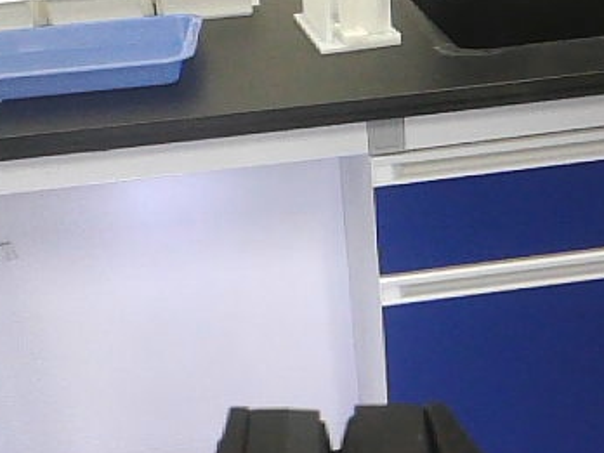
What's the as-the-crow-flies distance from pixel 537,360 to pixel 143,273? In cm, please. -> 61.9 centimeters
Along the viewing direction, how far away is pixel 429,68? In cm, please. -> Depth: 92.6 centimeters.
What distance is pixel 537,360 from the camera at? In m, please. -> Looks like 1.013 meters.
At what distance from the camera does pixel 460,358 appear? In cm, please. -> It's roughly 100.5 centimeters from the lens.
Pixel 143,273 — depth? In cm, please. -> 133.1 centimeters or so.
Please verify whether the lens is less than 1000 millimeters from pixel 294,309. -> No
